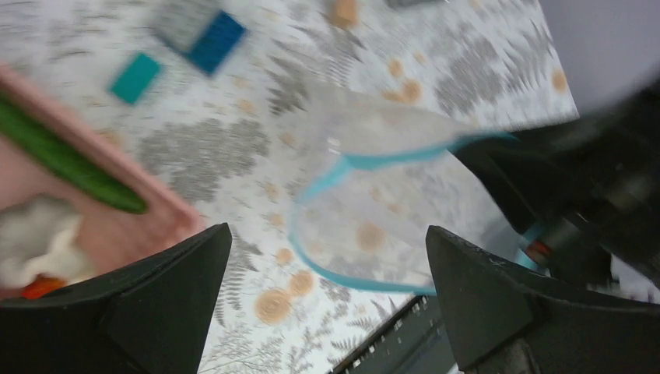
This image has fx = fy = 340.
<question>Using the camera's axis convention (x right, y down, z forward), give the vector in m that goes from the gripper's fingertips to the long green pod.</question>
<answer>(-0.237, -0.060, 0.118)</answer>
